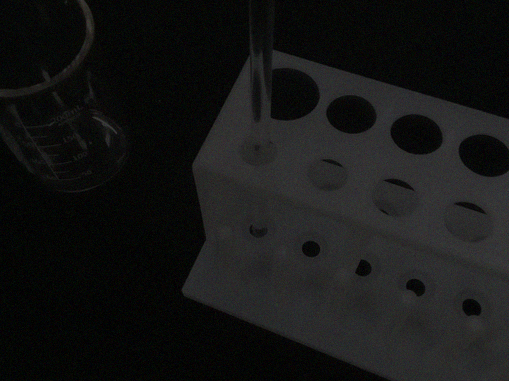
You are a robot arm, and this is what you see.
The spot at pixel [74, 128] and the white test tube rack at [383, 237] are 15.6cm apart.
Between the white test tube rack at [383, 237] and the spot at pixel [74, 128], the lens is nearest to the white test tube rack at [383, 237].
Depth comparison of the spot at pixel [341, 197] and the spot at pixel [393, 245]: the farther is the spot at pixel [393, 245].
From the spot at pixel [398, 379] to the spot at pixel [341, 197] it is 10.6cm.
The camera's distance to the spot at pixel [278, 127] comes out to 24.7cm.
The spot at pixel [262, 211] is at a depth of 29.5cm.
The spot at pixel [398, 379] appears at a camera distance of 27.8cm.
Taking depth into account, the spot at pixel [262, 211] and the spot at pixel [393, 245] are 7.3cm apart.
